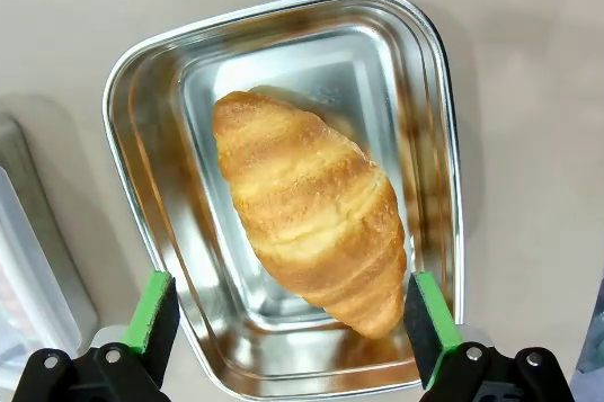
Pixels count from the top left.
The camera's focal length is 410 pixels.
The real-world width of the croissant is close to 66 millimetres.
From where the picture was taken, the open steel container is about 164 millimetres away.
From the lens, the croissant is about 159 millimetres away.
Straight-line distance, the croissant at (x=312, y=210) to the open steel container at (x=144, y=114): 80 millimetres.
